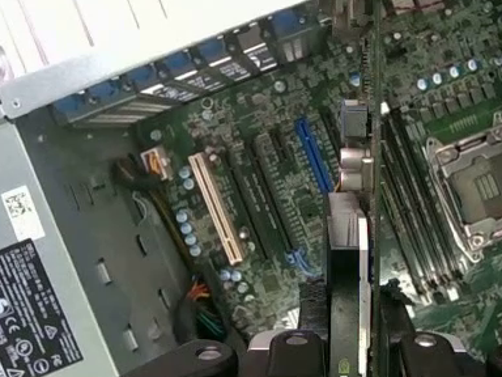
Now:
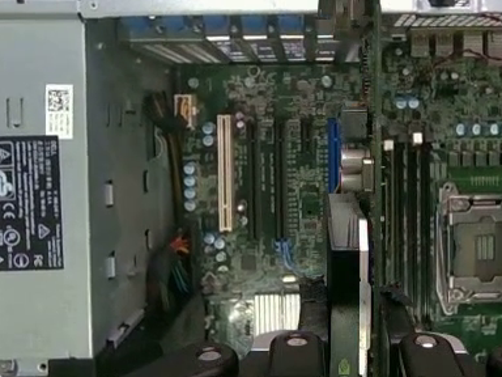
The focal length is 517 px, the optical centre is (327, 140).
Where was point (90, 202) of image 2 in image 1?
[85, 287]
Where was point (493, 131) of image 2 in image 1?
[454, 74]
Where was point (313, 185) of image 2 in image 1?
[303, 188]
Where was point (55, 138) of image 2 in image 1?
[29, 240]
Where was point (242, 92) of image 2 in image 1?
[204, 126]
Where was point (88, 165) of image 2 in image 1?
[69, 254]
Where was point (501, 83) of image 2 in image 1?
[445, 25]
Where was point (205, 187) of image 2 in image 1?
[204, 228]
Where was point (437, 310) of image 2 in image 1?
[464, 262]
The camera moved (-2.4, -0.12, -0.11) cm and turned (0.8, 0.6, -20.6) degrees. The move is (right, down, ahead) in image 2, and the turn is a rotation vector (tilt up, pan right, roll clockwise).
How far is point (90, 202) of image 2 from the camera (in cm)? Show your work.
In image 1: (85, 287)
Lens distortion: small
Without the rotation = (85, 287) rotated by (-0.8, -0.6, 20.6) degrees = (40, 199)
Shift in x = 40 - 90 = -50 px
Pixels from centre = 40 - 327 = -287 px
Depth = (focal length · move right - pixels from centre · move ahead) / shift = (517 · (-2.4) - (-287) · (-0.11)) / (-50) = (-1240.8 - 31.57) / (-50) = -1272.37 / (-50) = 25.4 cm
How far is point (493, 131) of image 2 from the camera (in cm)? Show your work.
In image 1: (454, 74)
Lens distortion: small
Without the rotation = (454, 74) rotated by (-0.8, -0.6, 20.6) degrees = (462, 129)
Shift in x = 462 - 493 = -31 px
Pixels from centre = 462 - 327 = 135 px
Depth = (focal length · move right - pixels from centre · move ahead) / shift = (517 · (-2.4) - 135 · (-0.11)) / (-31) = (-1240.8 - (-14.85)) / (-31) = -1225.95 / (-31) = 39.5 cm
